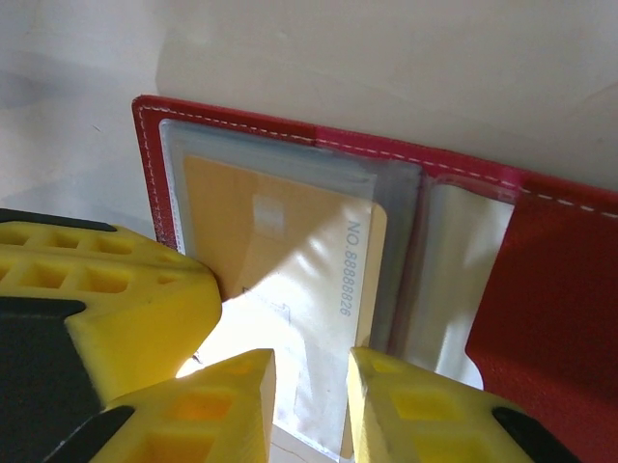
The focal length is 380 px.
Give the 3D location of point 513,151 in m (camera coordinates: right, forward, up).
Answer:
(0.037, 0.067, 0.014)

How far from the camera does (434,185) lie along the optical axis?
3.00 inches

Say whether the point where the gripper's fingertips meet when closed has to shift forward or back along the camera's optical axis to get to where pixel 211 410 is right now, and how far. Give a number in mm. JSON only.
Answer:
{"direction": "back", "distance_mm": 22}

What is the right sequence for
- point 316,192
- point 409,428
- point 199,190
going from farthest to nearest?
point 199,190 → point 316,192 → point 409,428

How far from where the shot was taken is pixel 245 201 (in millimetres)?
91

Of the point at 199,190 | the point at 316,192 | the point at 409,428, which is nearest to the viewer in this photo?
the point at 409,428

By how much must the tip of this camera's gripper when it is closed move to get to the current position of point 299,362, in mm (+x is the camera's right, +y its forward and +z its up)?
(-3, 11, -2)

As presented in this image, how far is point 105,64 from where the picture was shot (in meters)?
0.115

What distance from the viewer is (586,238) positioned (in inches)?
2.55

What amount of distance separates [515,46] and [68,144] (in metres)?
0.154

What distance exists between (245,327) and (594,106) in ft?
0.314

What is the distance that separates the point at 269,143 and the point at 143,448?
0.064 metres

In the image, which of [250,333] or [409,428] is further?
[250,333]

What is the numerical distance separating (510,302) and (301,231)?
4.6cm

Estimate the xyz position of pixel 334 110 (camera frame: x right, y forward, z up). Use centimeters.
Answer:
(0.6, 8.2, 2.6)

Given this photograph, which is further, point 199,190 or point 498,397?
point 199,190

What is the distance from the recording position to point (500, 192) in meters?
0.070

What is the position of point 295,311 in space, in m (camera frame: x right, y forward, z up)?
(-0.003, 0.097, -0.020)

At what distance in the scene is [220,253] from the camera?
0.105m

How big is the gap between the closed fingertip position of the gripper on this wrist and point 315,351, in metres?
0.006

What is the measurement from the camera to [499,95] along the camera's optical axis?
6.5 cm

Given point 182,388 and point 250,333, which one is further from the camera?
point 250,333

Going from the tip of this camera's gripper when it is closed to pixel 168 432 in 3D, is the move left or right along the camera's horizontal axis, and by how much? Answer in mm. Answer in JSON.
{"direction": "left", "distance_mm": 23}

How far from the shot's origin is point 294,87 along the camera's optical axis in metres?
0.085

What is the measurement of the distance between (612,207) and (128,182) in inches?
5.41

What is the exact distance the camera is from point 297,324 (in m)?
0.099
